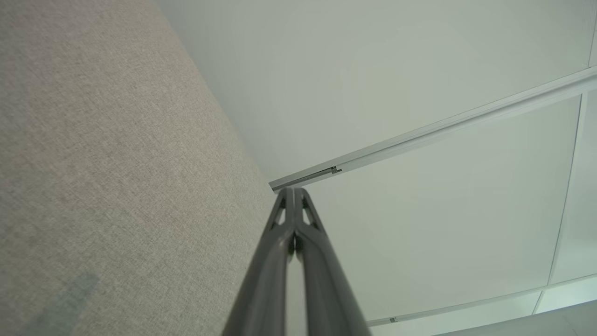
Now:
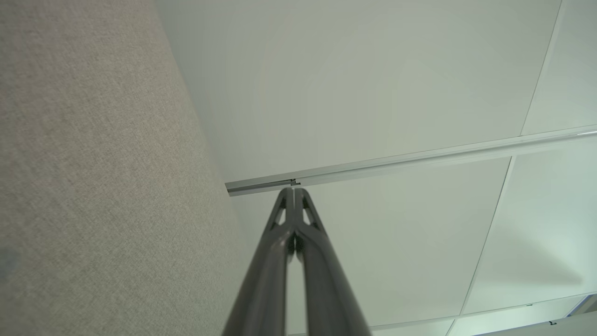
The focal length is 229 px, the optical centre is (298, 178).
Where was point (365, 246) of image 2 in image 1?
[423, 224]
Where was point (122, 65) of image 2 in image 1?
[157, 88]
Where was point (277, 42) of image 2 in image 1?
[292, 34]
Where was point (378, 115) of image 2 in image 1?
[412, 81]
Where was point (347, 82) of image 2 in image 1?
[371, 55]
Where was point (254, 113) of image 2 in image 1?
[284, 109]
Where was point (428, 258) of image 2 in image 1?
[499, 227]
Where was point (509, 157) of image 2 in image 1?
[579, 95]
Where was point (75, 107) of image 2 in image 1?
[126, 131]
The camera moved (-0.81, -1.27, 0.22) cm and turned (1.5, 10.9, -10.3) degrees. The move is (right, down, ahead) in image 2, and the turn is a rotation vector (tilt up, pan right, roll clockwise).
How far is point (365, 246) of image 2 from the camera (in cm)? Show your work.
Match in image 1: (423, 224)
Lens distortion: small
Without the rotation = (423, 224) rotated by (-1.5, -10.9, 10.3) degrees = (362, 243)
Parallax in x = 362 − 365 = -3 px, too small to triangulate
Depth by eye ≈ 95.9 cm
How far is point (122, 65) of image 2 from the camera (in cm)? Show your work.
Match in image 1: (157, 88)
Lens distortion: too large to triangulate
Depth by eye ≈ 21.8 cm
